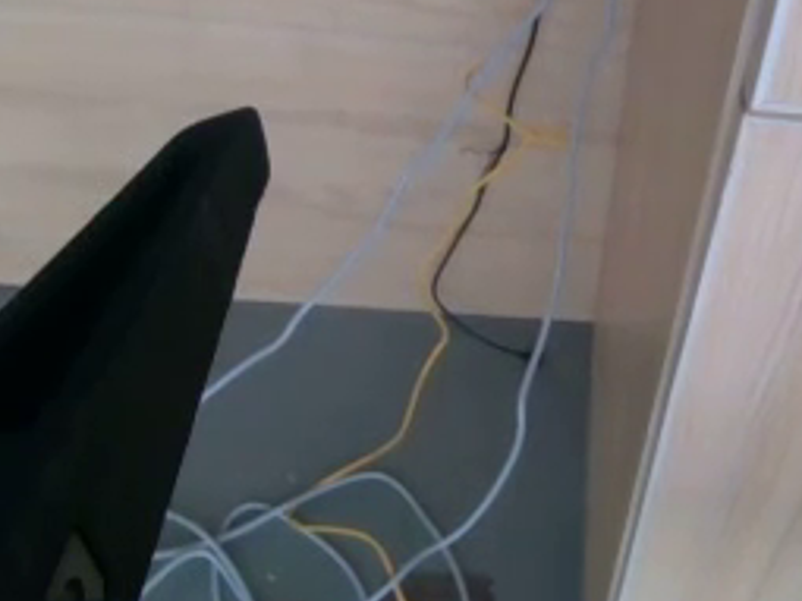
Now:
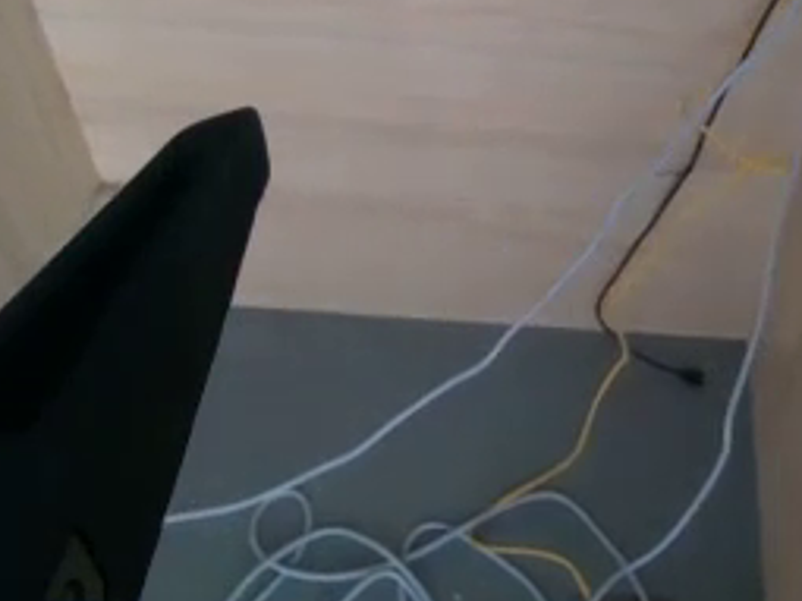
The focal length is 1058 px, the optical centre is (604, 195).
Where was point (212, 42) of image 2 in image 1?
[9, 19]
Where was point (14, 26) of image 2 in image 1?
out of view
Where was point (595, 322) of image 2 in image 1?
[431, 304]
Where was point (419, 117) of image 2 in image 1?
[229, 96]
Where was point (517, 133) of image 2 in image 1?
[328, 111]
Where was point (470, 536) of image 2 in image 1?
[289, 516]
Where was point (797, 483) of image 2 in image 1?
[597, 461]
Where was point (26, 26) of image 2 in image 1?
out of view
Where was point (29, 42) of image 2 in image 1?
out of view
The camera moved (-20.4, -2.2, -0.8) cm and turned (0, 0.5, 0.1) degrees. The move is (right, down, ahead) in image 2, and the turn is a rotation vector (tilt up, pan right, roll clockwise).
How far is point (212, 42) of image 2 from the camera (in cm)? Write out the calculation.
In image 1: (9, 19)
Lens distortion: small
With the camera's turn undone = (9, 19) rotated by (0, -0.5, -0.1) degrees = (-4, 19)
Shift in x = -4 - 212 = -216 px
Pixels from centre = -4 - 604 = -608 px
Depth = (focal length · move right - pixels from centre · move ahead) / shift = (1058 · (-20.4) - (-608) · (-0.8)) / (-216) = (-21583.2 - 486.4) / (-216) = -22069.6 / (-216) = 102.2 cm
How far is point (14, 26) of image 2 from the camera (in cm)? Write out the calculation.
In image 1: out of view, so can't triangulate
Estimated depth ≈ 94.3 cm
